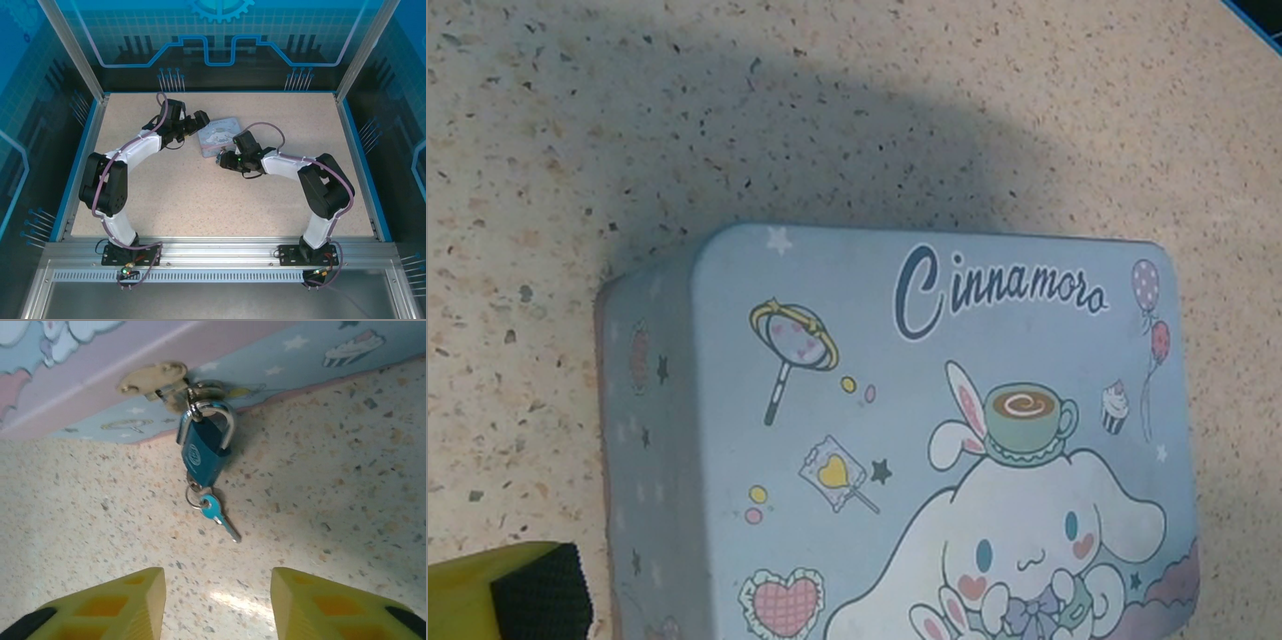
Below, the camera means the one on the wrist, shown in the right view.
### How far to go forward till I'm level with the shut tin at x=892, y=485? Answer in a sentence.
The fingertips would come level with the shut tin at x=892, y=485 after a forward move of 0.064 meters.

### State whether the shut tin at x=892, y=485 appears left or right of the gripper. Answer in a sentence.
Relative to the end effector, the shut tin at x=892, y=485 falls on the left.

